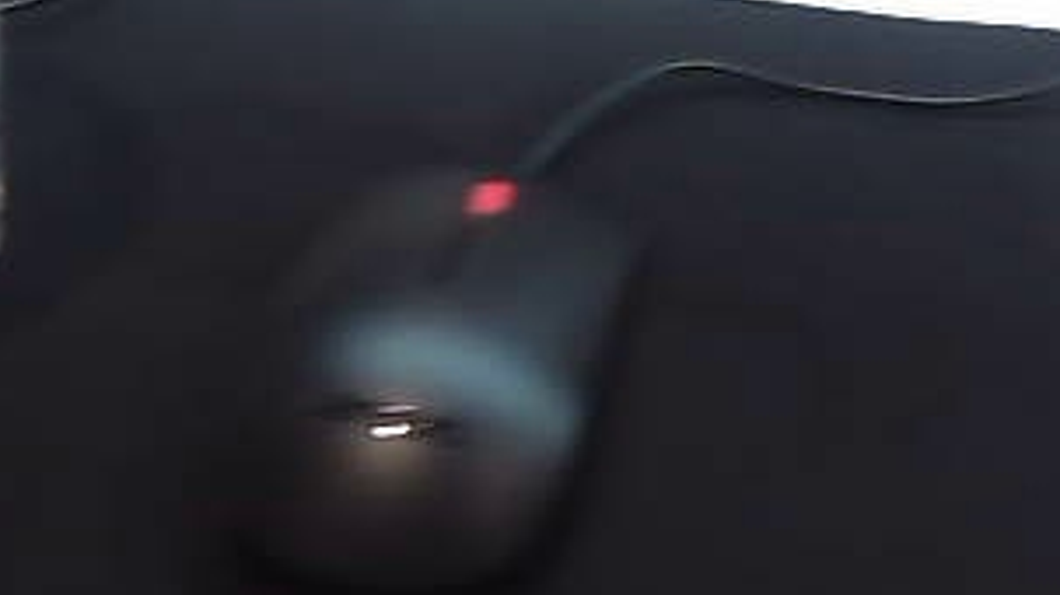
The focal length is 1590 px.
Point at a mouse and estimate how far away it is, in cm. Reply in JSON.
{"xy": [428, 393], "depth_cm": 25.2}
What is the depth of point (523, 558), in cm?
26.0
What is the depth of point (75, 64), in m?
0.370
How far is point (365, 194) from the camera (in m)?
0.309
